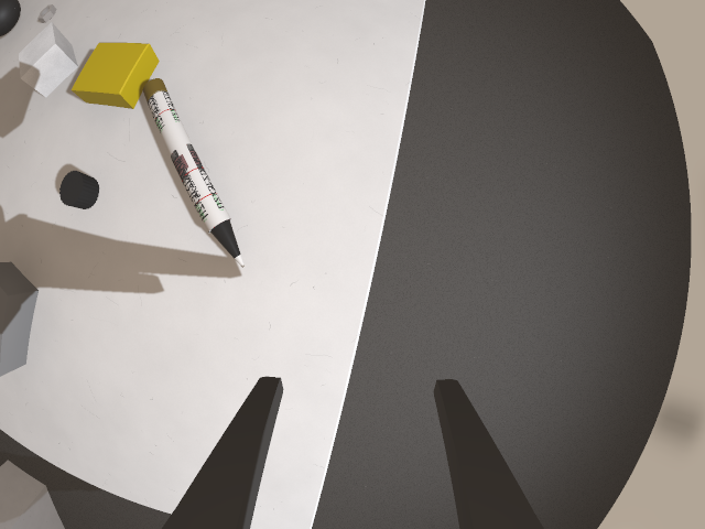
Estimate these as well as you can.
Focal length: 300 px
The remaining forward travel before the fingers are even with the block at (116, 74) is 6 centimeters.
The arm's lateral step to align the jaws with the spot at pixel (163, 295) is 11 centimeters to the left.
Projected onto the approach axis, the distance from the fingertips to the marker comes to 6 centimeters.
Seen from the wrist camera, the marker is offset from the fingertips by 8 centimeters to the left.
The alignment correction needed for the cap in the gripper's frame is 15 centimeters to the left and 7 centimeters up.
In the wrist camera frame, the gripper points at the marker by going up.
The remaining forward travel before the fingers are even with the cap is 4 centimeters.
